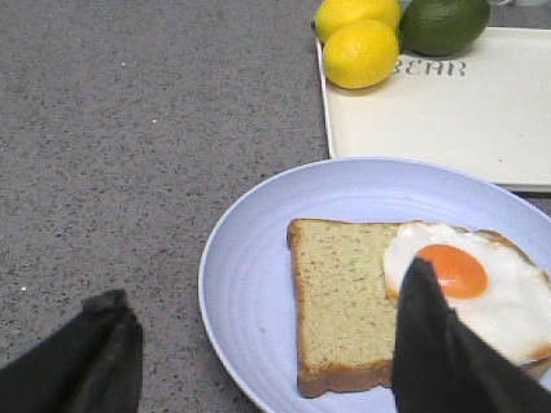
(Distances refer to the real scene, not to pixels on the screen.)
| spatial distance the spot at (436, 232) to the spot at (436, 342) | 27.7 centimetres. |
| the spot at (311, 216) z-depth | 41.4 centimetres. |
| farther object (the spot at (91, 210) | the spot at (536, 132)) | The spot at (536, 132). |
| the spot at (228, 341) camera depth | 32.7 centimetres. |
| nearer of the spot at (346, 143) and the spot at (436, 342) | The spot at (436, 342). |
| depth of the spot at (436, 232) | 37.2 centimetres. |
